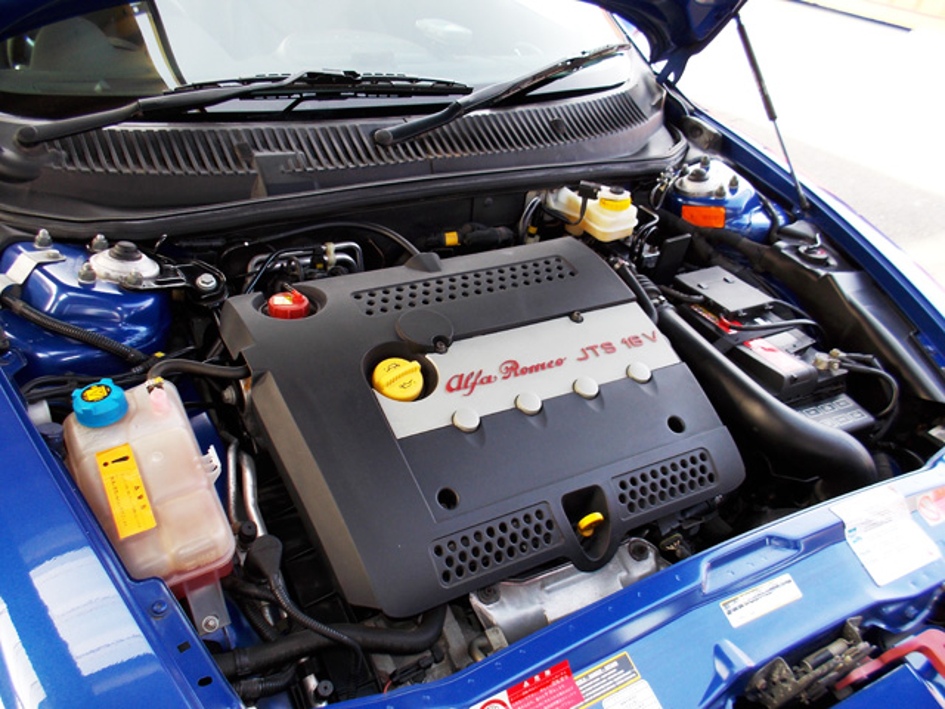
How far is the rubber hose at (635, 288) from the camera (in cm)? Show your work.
Opposite edges: (614, 258), (658, 319)
True size ≈ 13.4 cm
Size in the image = √((658 − 614)² + (319 − 258)²) = 75 px
Focal length ≈ 790 px
Depth = focal length × true size ÷ size in the image = 790 × 13.4 ÷ 75 = 141.1 cm
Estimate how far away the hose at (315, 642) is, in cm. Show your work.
Opposite edges: (218, 665), (442, 627)
True size ≈ 28.2 cm
Size in the image = √((442 − 218)² + (665 − 627)²) = 227 px
Depth = focal length × true size ÷ size in the image = 790 × 28.2 ÷ 227 = 98.1 cm
